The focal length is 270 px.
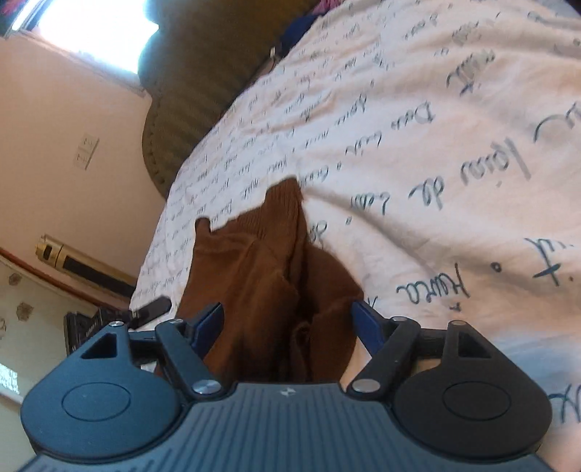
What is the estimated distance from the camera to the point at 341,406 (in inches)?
2.02

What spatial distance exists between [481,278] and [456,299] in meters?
0.014

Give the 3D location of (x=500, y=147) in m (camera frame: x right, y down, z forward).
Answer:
(0.108, -0.050, 0.101)

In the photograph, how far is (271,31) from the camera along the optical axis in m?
1.040

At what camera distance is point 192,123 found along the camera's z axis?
110.2 cm

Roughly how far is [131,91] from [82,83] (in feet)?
0.940

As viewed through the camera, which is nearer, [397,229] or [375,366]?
[375,366]

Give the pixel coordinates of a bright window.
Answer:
(94,28)

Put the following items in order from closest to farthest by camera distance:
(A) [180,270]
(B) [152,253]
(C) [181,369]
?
(C) [181,369] → (A) [180,270] → (B) [152,253]

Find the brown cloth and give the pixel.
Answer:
(261,283)

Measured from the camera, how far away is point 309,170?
249mm

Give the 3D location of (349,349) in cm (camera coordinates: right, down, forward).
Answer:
(2.8, 4.9, 11.9)

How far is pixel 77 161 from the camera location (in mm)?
973

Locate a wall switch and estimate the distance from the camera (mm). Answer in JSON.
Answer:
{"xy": [82, 154], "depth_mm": 975}

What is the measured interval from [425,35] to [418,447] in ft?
0.886

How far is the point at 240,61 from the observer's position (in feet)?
3.477

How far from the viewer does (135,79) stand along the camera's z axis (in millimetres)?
958

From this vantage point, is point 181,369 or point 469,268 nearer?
point 181,369

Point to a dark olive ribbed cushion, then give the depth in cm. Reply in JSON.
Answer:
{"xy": [189, 94], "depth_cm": 104.2}

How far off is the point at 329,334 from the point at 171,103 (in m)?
1.261

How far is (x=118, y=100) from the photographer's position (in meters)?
0.963
